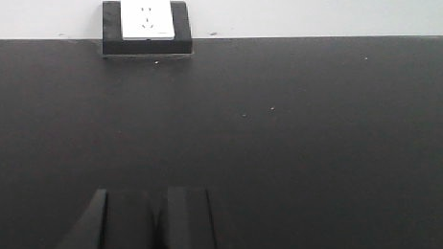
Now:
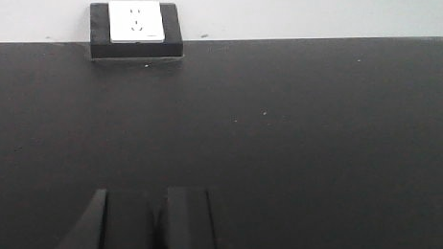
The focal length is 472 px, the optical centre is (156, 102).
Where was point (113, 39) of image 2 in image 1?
[125, 36]
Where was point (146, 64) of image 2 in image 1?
[156, 61]
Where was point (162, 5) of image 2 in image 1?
[172, 3]
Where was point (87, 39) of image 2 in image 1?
[100, 36]
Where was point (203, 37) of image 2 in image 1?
[213, 35]
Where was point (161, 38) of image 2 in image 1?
[171, 36]
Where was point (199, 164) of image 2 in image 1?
[209, 156]
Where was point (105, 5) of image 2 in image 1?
[117, 3]
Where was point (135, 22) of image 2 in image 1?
[146, 20]
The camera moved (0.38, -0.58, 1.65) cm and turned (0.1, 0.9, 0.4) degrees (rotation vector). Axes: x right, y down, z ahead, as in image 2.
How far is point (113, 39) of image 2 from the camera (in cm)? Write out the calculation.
Match in image 1: (125, 36)
Lens distortion: small
Corrected for the turn = (125, 36) rotated by (-0.1, -0.9, -0.4) degrees = (117, 37)
Parallax in x = 117 - 113 = 4 px, too small to triangulate
Depth ≈ 74.8 cm
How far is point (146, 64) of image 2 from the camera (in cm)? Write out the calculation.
Match in image 1: (156, 61)
Lens distortion: small
Corrected for the turn = (156, 61) rotated by (-0.1, -0.9, -0.4) degrees = (148, 62)
Parallax in x = 148 - 146 = 2 px, too small to triangulate
Depth ≈ 73.3 cm
